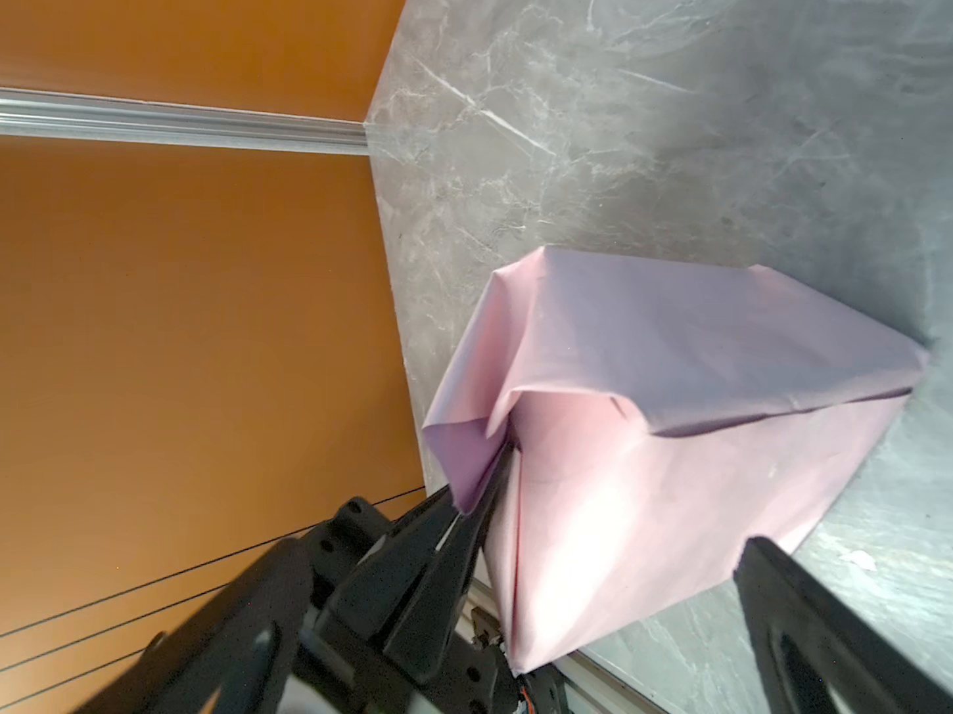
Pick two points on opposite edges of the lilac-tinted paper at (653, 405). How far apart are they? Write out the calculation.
True span ≈ 17.1 cm
Edges: (454, 496), (857, 312)
Span in the image = √((857 - 454)² + (496 - 312)²) = 443 px
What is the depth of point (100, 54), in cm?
57.4
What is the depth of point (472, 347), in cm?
15.9
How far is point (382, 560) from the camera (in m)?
0.17
